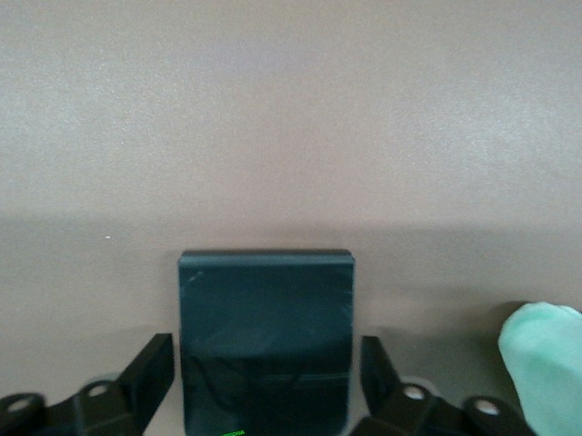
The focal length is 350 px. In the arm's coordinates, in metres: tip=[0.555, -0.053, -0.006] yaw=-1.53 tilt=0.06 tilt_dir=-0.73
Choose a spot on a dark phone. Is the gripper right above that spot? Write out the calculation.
Dark phone: pixel (266, 310)
Spot straight below the gripper: (270, 347)
Offset right in the picture: about 0.000 m
Offset up in the picture: about 0.027 m
Picture right, in the arm's axes = (cos(yaw), sin(yaw)) = (cos(-1.53), sin(-1.53)) = (0.041, -0.999)
Picture up, in the arm's axes = (-sin(yaw), cos(yaw)) = (0.999, 0.041)
Move = offset right * picture right + offset up * picture up = 0.000 * (0.041, -0.999) + 0.027 * (0.999, 0.041) = (0.027, 0.001) m
Goal = tip + move = (0.555, -0.053) + (0.027, 0.001) = (0.582, -0.052) m
Length of the move = sqrt(0.027^2 + 0.001^2) = 0.027 m
Lined up (within 0.02 m)? 0.027 >= 0.02, so no
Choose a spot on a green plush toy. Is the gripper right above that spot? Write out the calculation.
Green plush toy: pixel (544, 364)
Spot straight below the gripper: (270, 347)
Offset right in the picture: about 0.109 m
Offset up in the picture: about 0.003 m
Picture right, in the arm's axes = (cos(yaw), sin(yaw)) = (cos(-1.53), sin(-1.53)) = (0.041, -0.999)
Picture up, in the arm's axes = (-sin(yaw), cos(yaw)) = (0.999, 0.041)
Move = offset right * picture right + offset up * picture up = 0.109 * (0.041, -0.999) + 0.003 * (0.999, 0.041) = (0.007, -0.109) m
Goal = tip + move = (0.555, -0.053) + (0.007, -0.109) = (0.562, -0.162) m
Length of the move = sqrt(0.007^2 + (-0.109)^2) = 0.109 m
Lined up (within 0.02 m)? 0.109 >= 0.02, so no
